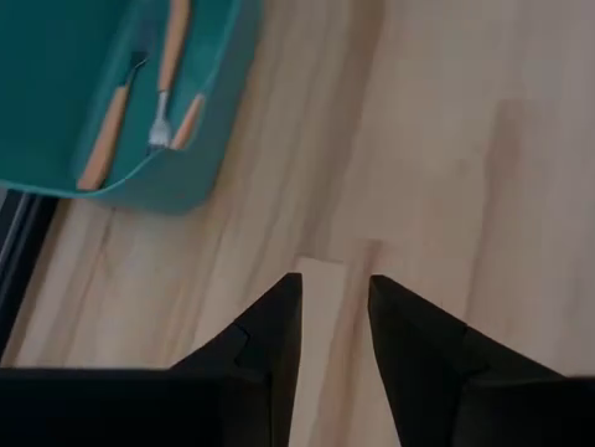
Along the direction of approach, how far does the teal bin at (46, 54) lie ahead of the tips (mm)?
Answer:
284 mm
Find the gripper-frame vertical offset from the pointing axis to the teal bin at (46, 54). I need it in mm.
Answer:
up by 80 mm
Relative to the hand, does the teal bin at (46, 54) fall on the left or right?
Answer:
left
